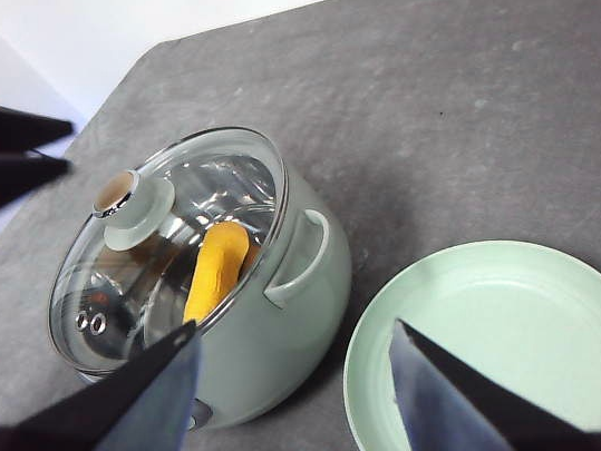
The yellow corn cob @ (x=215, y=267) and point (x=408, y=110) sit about 0.289 m from each other.
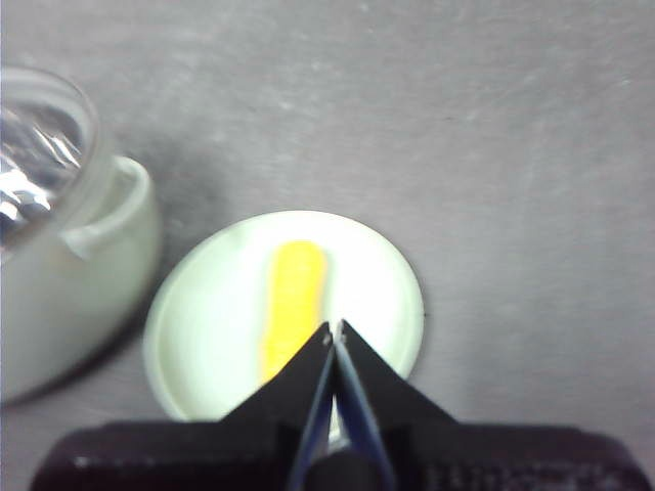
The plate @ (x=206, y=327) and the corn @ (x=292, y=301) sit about 0.082 m from each other.
